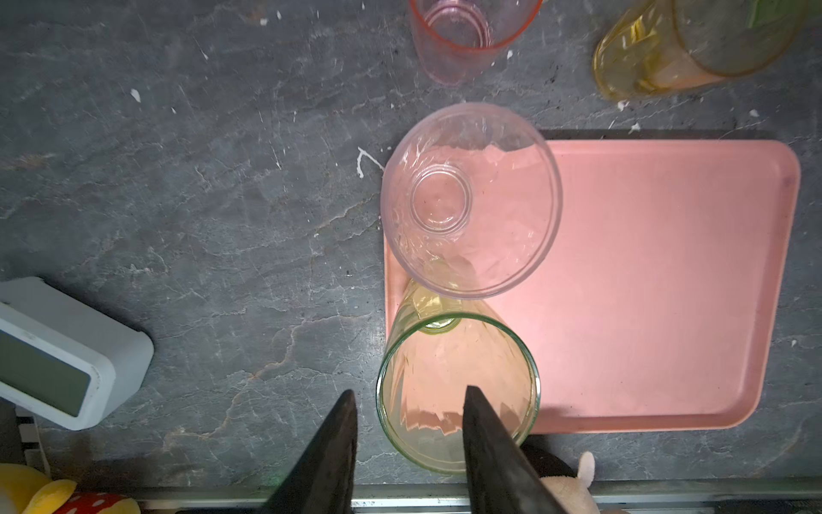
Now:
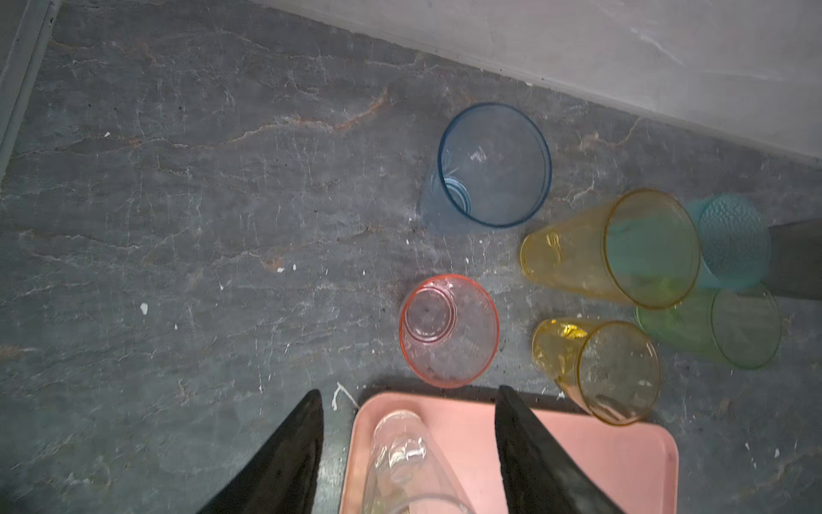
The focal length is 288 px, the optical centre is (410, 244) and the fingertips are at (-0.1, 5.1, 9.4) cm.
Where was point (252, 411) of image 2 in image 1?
[276, 189]
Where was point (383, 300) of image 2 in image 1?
[394, 39]
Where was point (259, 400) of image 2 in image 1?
[279, 177]
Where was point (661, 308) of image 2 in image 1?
out of view
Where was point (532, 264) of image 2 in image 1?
out of view
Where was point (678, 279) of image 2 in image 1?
out of view
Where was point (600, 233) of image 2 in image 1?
out of view
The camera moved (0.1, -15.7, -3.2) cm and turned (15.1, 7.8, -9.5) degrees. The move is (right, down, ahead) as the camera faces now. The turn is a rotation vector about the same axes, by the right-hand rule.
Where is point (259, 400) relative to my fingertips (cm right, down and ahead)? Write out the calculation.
Same point in image 1: (279, 177)
Lens distortion: small, but non-square pixels can throw off triangulation
Depth by eye ≈ 28.8 cm
Right of the camera ≈ -15.1 cm
Down from the camera ≈ 14.6 cm
From the fingertips = (right, down, depth) − fingertips = (-15.1, 14.6, 28.8) − (-0.1, 5.1, 9.4) = (-15.0, 9.5, 19.4) cm
Between the fingers? no
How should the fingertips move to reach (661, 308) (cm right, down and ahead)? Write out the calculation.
Same point in image 1: out of view, so can't triangulate
Depth by eye ≈ 21.0 cm
Right of the camera ≈ 18.3 cm
Down from the camera ≈ 4.4 cm
From the fingertips = (right, down, depth) − fingertips = (18.3, 4.4, 21.0) − (-0.1, 5.1, 9.4) = (18.4, -0.7, 11.6) cm
Between the fingers? no
